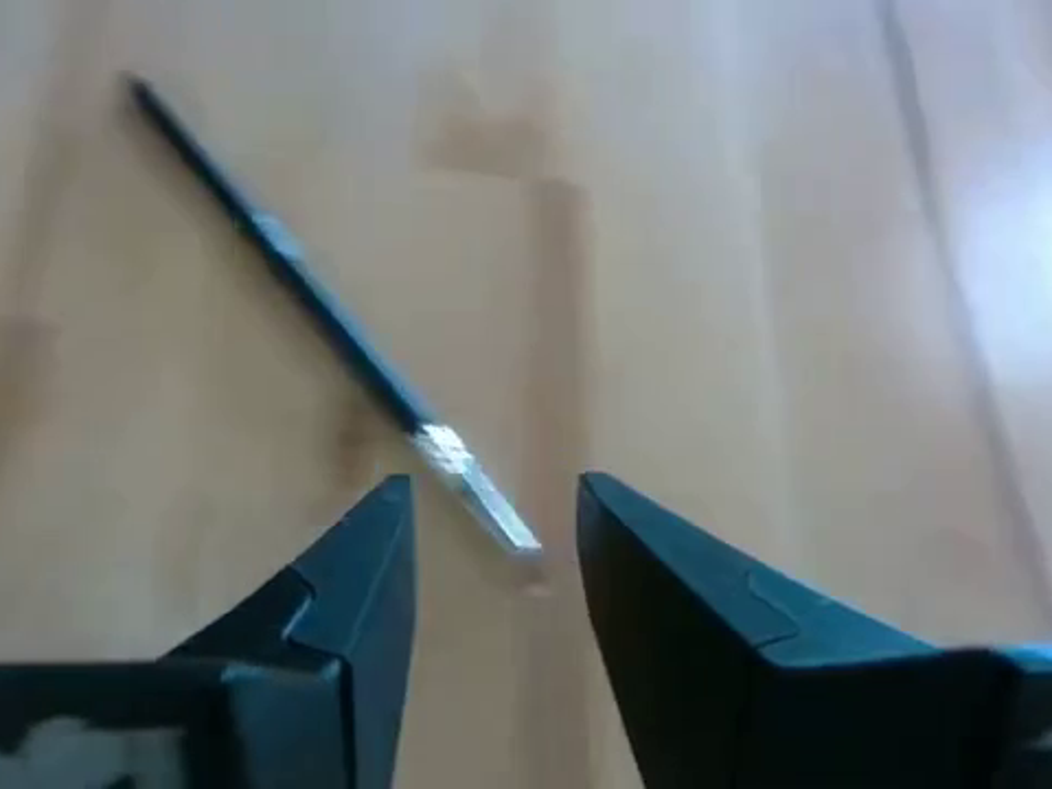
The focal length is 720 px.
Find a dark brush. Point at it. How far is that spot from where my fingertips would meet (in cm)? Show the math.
Where the fingertips would meet: pixel (509, 510), depth ≈ 10.9 cm
Dark brush: pixel (292, 261), depth ≈ 15.1 cm
Forward = object depth − fingertip depth = 15.1 − 10.9 = 4.2 cm
Right of the fingertips ≈ -4.2 cm
Down from the fingertips ≈ -4.5 cm
Straight-line distance = √(forward² + right² + down²) = √(4.2² + (-4.2)² + (-4.5)²) = 7.5 cm
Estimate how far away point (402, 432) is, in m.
0.142
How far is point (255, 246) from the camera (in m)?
0.152
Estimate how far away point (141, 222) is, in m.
0.151
